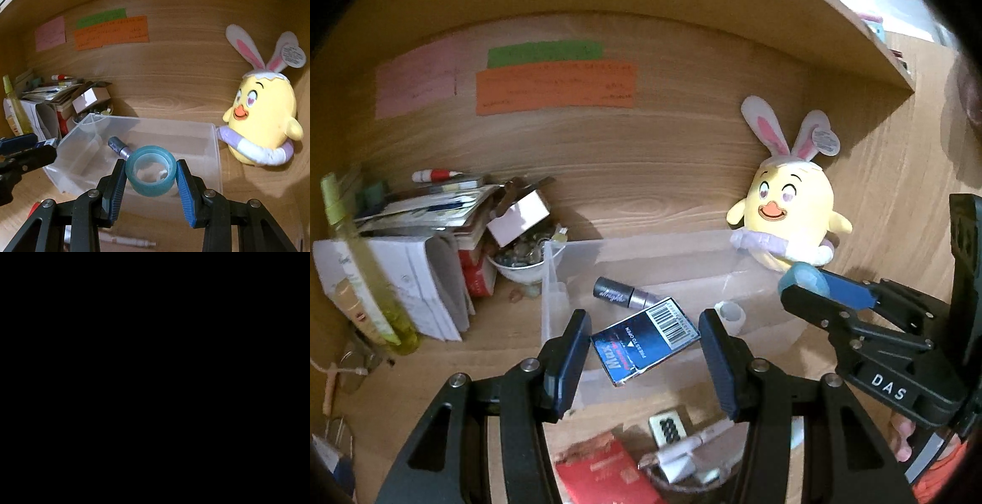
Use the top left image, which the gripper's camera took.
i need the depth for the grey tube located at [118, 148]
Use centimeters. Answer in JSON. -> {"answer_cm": 29.9}
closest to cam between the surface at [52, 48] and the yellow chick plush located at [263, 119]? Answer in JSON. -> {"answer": "yellow chick plush located at [263, 119]"}
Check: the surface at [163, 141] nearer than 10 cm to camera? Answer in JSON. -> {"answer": false}
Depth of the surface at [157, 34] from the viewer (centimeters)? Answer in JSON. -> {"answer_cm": 30.1}
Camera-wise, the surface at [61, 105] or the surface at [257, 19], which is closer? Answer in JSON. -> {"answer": "surface at [257, 19]"}
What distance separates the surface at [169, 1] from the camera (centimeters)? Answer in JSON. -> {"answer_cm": 25.3}
